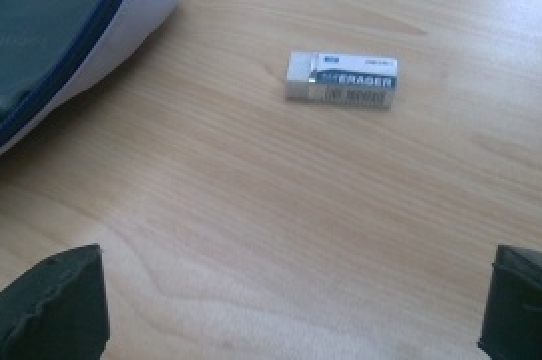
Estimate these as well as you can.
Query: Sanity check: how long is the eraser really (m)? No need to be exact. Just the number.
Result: 0.04
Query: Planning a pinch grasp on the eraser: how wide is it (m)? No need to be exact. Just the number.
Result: 0.02
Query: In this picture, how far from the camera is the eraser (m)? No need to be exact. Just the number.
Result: 0.17
